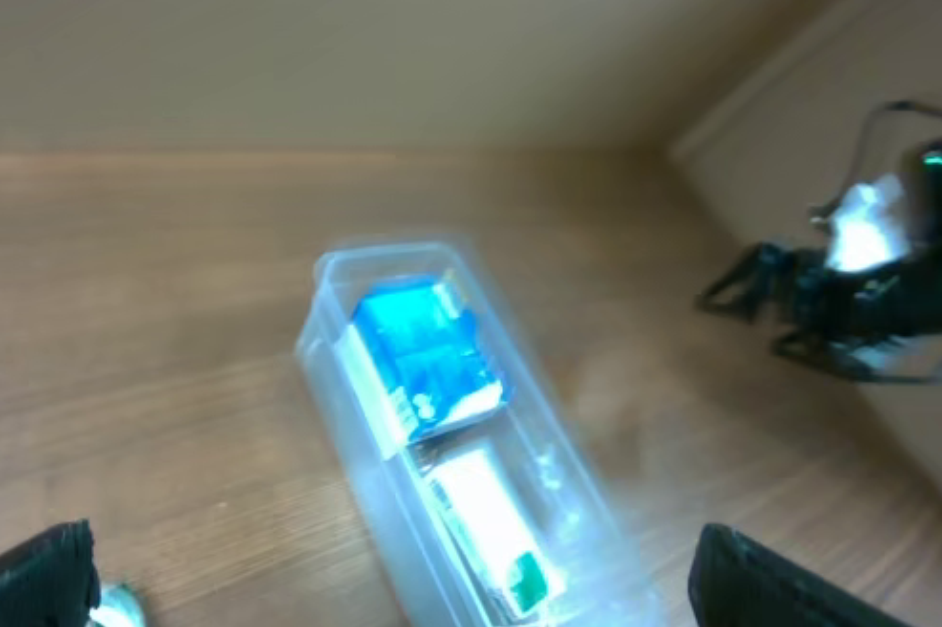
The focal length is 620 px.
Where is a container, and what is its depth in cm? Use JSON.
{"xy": [520, 583], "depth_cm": 43.5}
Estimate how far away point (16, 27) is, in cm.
42.0
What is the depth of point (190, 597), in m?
0.378
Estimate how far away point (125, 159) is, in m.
0.543
